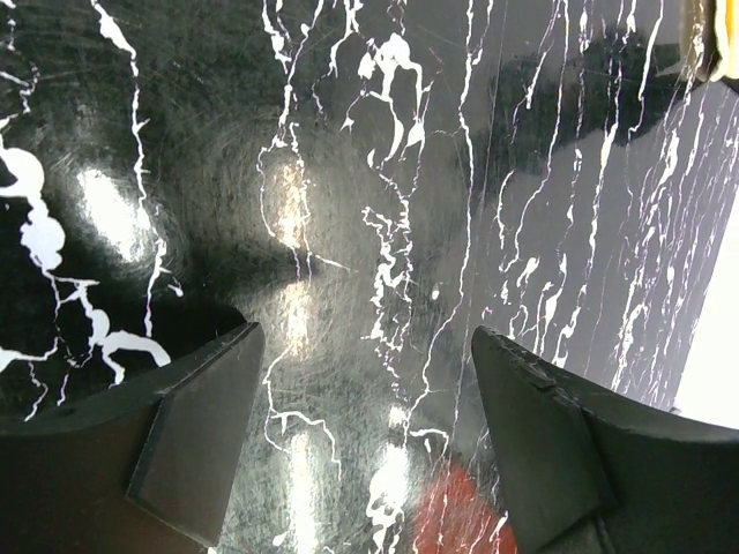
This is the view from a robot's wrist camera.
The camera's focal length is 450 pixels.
Q: Camera-to-spot at (337, 425) range?
A: 19.3 centimetres
Q: How far is the spot at (337, 425) to the spot at (244, 215)?
A: 10.1 centimetres
Q: How big is the depth gap between the spot at (485, 488) and the spot at (448, 70)?
A: 12.8 centimetres
Q: Could you estimate how much farther the spot at (647, 184) is from the camera than the spot at (72, 353)?
A: 22.9 centimetres
Q: Give the depth of the spot at (244, 215) relative to the camera.
A: 14.0 centimetres
Q: Estimate the distance from the camera to the spot at (88, 287).
A: 11.7 centimetres
Q: Measure how far the spot at (72, 353) and the spot at (647, 184) are from each other.
A: 38.5 centimetres
